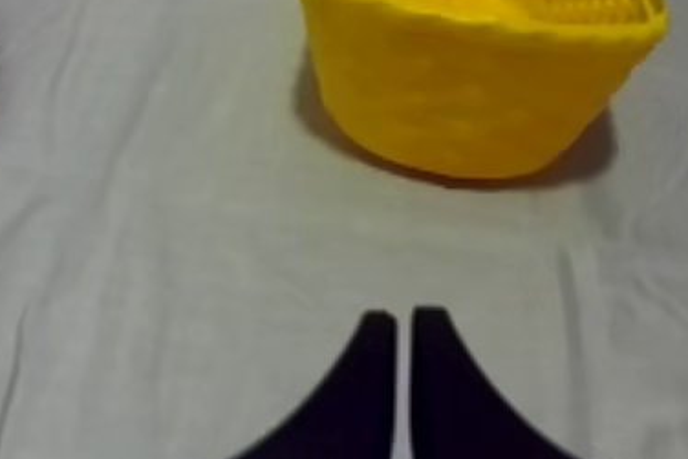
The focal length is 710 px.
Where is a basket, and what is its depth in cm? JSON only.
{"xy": [460, 68], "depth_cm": 30.1}
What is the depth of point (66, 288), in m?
0.283
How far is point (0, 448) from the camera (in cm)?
22.8
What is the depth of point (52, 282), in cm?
28.2
